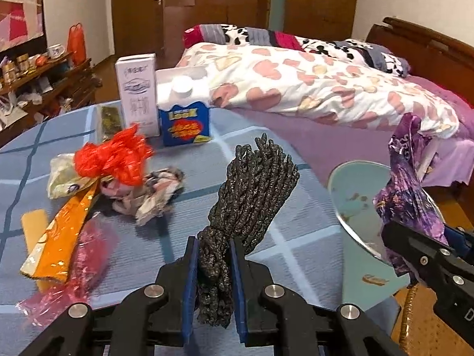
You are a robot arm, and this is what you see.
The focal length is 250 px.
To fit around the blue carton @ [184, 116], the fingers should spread 6.8 cm.
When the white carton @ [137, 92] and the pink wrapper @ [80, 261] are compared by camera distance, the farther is the white carton.
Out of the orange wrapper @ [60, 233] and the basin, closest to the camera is the orange wrapper.
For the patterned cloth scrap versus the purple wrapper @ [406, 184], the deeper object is the patterned cloth scrap.
